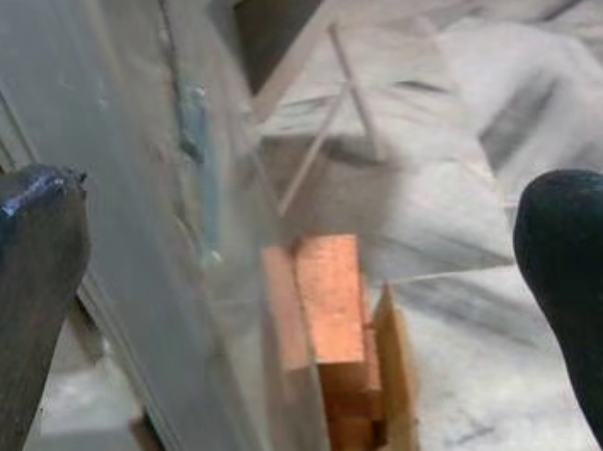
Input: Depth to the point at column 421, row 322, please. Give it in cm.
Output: Its depth is about 108.5 cm.
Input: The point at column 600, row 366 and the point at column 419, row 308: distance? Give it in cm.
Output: That's roughly 103.2 cm.
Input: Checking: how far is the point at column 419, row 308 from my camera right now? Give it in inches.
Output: The camera is 43.4 in from the point at column 419, row 308.
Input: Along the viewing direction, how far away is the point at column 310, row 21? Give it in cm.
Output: Depth: 101.9 cm.
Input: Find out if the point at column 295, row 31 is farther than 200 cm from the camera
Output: No
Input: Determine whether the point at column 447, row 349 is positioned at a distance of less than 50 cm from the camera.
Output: No
